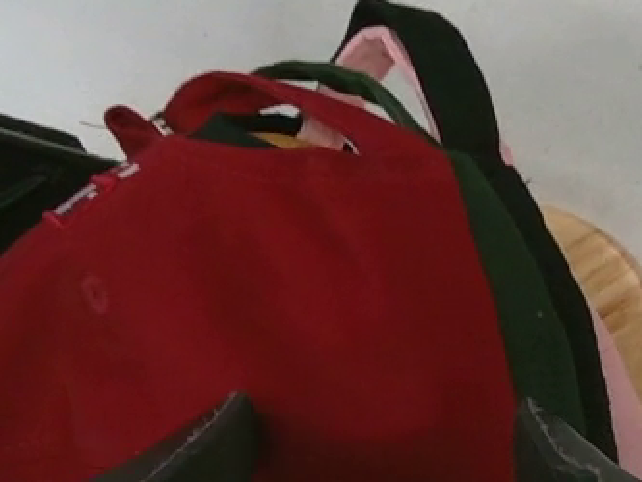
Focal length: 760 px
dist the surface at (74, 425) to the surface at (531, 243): 0.112 m
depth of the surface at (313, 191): 0.166 m
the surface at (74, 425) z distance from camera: 0.172 m
